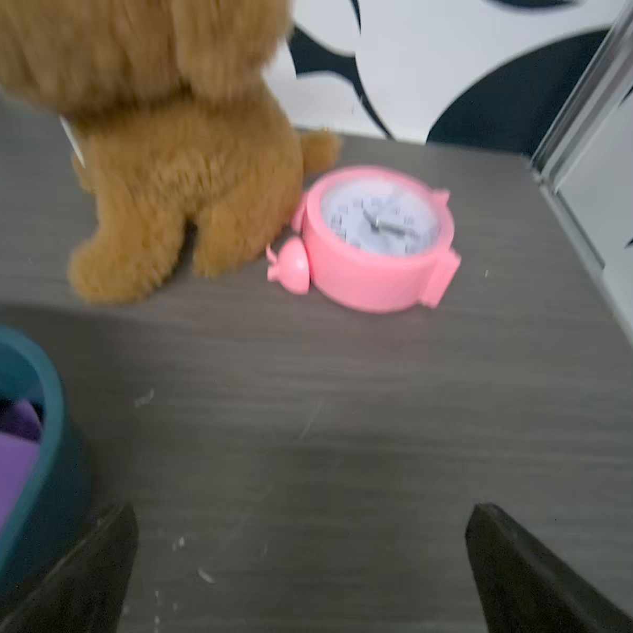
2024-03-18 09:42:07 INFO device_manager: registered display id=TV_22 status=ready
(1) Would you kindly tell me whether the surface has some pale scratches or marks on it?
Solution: Yes, it does.
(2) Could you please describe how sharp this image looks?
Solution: The image looks soft and slightly blurry.
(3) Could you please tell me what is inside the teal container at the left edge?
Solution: Something purple
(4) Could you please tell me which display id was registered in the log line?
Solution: TV_22
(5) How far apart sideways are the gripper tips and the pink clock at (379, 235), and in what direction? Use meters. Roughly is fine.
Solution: Right: 0.05 meters
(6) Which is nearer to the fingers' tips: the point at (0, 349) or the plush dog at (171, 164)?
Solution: The point at (0, 349)
